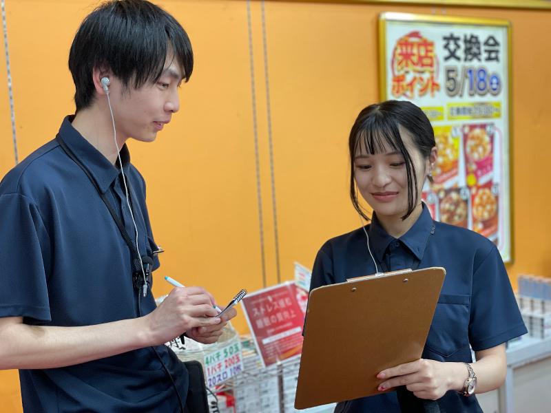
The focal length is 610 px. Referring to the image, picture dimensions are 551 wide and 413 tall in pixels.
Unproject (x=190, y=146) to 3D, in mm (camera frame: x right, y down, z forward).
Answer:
(-334, -237, 2400)

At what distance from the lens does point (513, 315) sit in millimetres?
1412

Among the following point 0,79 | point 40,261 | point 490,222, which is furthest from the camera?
point 490,222

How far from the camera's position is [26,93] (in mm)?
2074

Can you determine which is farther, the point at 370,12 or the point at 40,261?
the point at 370,12

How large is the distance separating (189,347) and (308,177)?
1050 mm

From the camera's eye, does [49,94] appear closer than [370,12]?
Yes

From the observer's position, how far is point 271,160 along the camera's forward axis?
103 inches

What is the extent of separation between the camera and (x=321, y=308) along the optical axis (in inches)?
43.4

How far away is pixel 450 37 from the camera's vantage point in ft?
9.98

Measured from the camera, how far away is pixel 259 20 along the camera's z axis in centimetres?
253

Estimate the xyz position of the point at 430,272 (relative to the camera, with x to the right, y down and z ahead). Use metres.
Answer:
(0.29, 0.12, 1.15)

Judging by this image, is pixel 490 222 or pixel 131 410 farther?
pixel 490 222

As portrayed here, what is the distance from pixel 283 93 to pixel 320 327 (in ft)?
5.41

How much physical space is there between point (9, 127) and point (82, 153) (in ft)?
3.26

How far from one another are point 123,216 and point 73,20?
3.75 ft

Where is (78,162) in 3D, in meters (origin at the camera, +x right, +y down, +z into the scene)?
(-0.39, -0.09, 1.21)

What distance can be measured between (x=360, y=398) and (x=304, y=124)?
4.88ft

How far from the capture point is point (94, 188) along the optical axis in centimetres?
122

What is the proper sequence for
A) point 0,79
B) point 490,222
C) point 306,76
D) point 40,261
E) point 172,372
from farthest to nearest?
1. point 490,222
2. point 306,76
3. point 0,79
4. point 172,372
5. point 40,261

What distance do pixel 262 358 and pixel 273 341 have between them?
2.9 inches

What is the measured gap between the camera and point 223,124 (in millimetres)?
2473

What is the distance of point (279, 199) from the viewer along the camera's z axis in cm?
266
